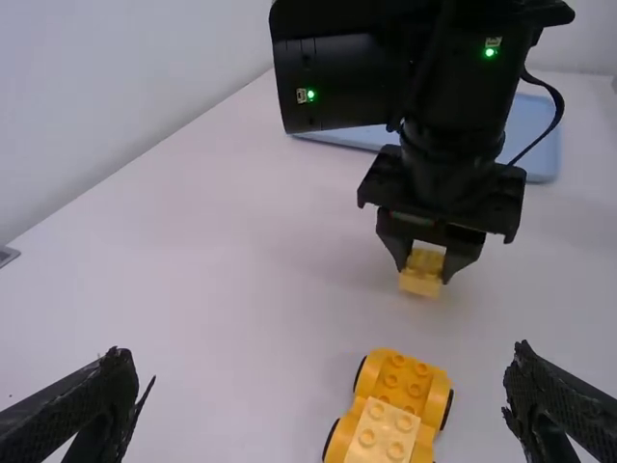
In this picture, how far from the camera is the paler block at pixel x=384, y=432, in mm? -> 206 millimeters
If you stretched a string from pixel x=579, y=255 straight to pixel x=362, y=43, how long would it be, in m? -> 0.32 meters
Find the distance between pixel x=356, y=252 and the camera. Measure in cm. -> 37 centimeters
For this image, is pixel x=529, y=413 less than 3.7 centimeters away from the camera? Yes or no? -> no
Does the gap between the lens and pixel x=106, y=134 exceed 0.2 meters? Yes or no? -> yes
